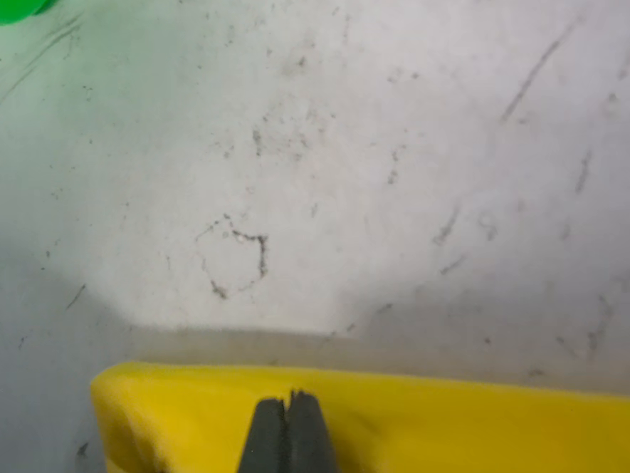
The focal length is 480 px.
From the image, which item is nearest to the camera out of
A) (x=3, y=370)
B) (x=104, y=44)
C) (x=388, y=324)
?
(x=388, y=324)

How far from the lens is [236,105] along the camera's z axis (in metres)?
0.127

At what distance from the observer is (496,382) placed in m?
0.100

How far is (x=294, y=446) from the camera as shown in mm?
85

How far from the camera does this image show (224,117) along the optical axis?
0.425 feet

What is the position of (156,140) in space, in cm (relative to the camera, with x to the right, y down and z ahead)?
(-5.0, -2.8, 14.4)

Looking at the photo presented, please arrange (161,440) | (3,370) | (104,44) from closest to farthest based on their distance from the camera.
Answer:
(161,440) → (104,44) → (3,370)

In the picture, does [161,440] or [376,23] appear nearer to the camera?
[376,23]

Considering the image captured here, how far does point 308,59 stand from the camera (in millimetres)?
115

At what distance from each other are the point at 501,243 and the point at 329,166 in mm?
40

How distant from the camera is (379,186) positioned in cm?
10.9

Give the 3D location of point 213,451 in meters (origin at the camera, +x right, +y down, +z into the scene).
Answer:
(-0.025, 0.046, 0.123)

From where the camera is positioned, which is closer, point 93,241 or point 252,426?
point 252,426

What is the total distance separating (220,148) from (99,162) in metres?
0.055

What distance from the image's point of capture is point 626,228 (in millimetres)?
87

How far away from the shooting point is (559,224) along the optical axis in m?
0.092

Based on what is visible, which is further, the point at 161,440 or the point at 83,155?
the point at 83,155

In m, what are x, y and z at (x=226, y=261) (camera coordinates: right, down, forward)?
(-0.024, 0.005, 0.133)

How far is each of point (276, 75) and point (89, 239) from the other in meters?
0.090

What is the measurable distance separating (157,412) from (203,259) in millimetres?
37

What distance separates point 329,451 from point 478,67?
0.235 feet

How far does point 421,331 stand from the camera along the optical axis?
0.107m

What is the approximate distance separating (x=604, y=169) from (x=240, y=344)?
0.300ft
